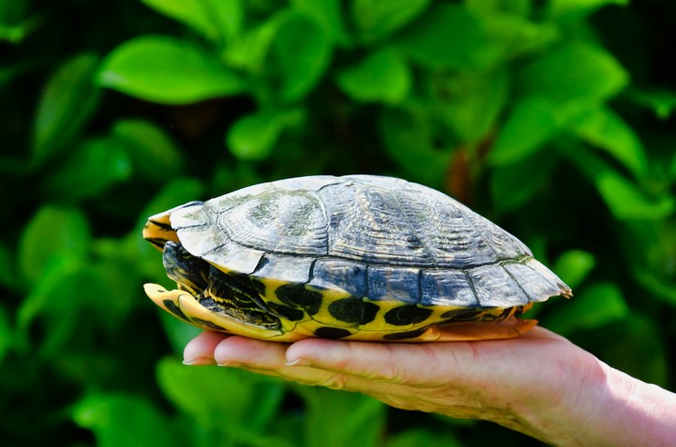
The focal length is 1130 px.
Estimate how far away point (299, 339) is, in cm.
46.4
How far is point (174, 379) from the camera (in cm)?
66.3
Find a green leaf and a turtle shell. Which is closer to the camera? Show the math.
Green leaf: at (167, 72), depth: about 71.2 cm
Turtle shell: at (344, 263), depth: about 45.4 cm
Comparison: 45.4 < 71.2
Closer: turtle shell
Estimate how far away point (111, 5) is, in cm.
85.2
